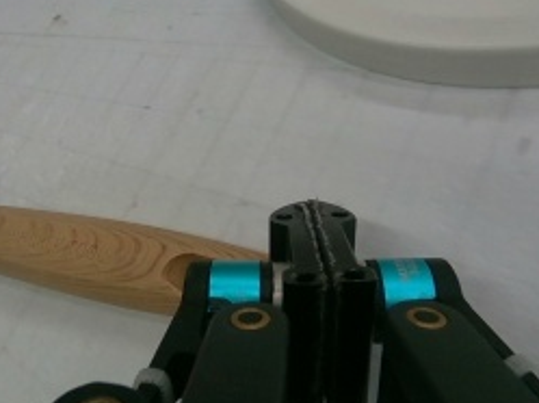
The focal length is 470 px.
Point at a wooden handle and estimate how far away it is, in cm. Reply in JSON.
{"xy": [115, 263], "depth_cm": 11.8}
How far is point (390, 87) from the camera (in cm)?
12.9
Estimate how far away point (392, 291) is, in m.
0.077
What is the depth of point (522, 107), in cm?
11.0
